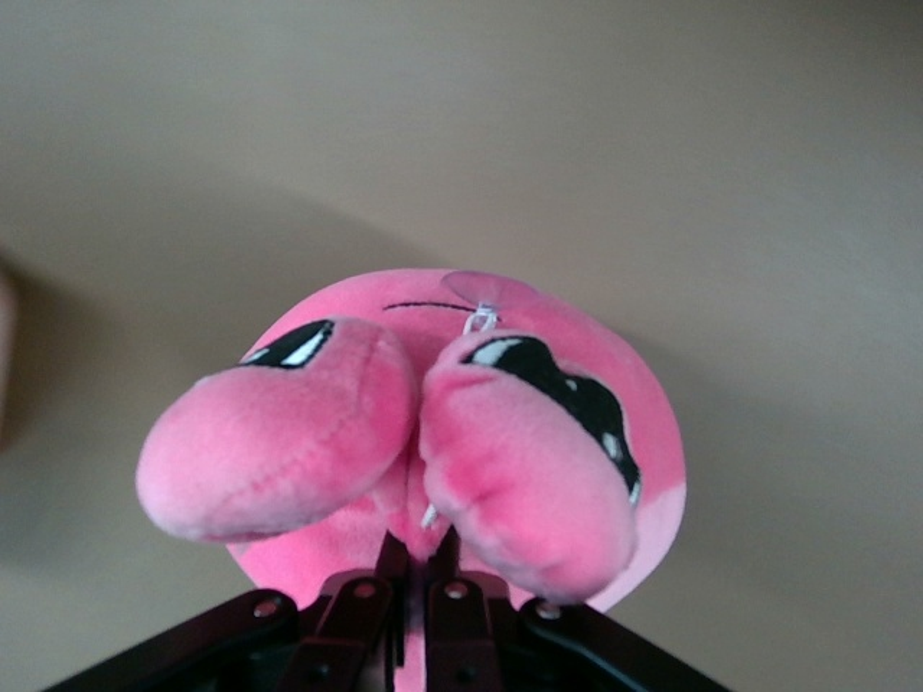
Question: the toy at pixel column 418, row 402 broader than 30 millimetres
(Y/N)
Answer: Y

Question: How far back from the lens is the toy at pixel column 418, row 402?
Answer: Approx. 128 millimetres

